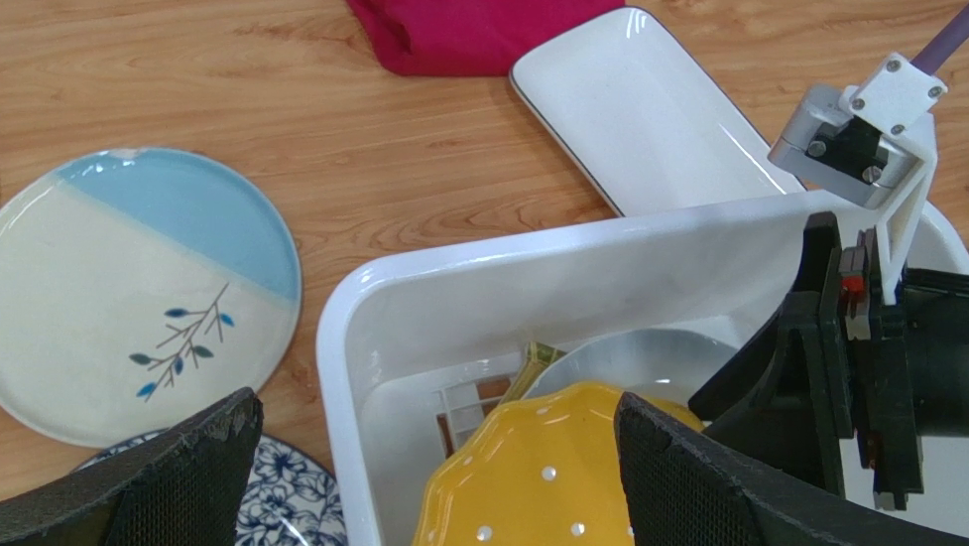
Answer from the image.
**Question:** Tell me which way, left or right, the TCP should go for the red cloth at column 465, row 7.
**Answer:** right

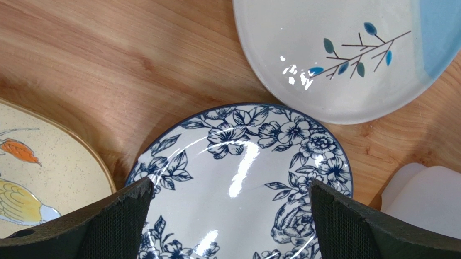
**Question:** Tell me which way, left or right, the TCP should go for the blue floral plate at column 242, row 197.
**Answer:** right

